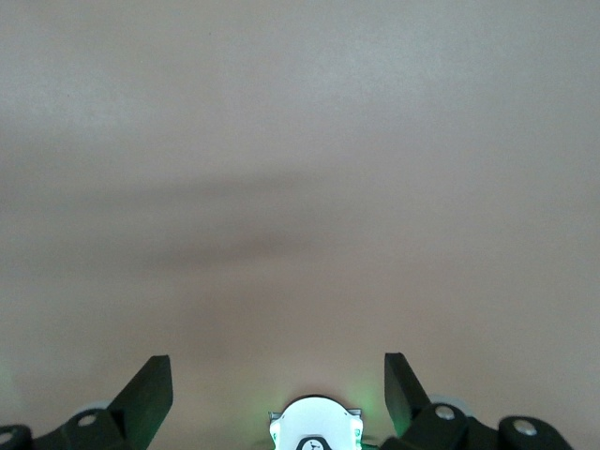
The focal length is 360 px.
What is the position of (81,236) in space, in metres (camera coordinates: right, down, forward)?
(-0.395, 0.018, 0.642)

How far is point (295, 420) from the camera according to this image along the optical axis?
696 mm

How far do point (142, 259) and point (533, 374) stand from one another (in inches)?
30.42

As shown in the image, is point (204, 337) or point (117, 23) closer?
point (117, 23)

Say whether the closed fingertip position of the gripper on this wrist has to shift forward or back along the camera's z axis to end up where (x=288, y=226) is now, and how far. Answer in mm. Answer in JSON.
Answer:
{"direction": "forward", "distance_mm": 461}

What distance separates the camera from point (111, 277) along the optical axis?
0.666 m

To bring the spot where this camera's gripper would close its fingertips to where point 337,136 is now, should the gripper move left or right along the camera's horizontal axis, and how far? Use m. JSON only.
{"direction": "right", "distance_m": 0.067}

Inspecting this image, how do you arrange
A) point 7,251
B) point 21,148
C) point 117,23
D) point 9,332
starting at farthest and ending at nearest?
point 9,332 → point 7,251 → point 21,148 → point 117,23

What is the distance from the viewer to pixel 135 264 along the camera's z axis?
2.153 feet

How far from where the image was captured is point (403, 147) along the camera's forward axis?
57.9 centimetres

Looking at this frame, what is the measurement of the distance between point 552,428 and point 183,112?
0.591 meters

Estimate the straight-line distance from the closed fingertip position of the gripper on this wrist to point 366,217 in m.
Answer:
0.474

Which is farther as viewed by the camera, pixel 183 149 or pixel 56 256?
pixel 56 256

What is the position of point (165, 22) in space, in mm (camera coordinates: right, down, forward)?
(-204, -304, 537)

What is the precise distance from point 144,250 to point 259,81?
1.165 feet

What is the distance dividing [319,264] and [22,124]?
1.782ft

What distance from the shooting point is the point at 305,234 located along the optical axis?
62.8cm

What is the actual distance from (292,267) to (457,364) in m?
0.374

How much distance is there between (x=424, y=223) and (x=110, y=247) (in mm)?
554

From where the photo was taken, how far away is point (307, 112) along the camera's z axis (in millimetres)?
568

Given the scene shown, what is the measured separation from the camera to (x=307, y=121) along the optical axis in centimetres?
57.2

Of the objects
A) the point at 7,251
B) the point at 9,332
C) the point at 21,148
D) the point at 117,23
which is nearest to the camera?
the point at 117,23

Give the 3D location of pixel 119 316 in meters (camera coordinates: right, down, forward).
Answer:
(-0.350, 0.172, 0.690)

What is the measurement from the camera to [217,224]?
0.628 m

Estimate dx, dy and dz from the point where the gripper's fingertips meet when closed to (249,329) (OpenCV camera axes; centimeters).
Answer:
(-8.9, 13.6, 52.4)

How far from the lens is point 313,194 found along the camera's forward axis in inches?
23.88
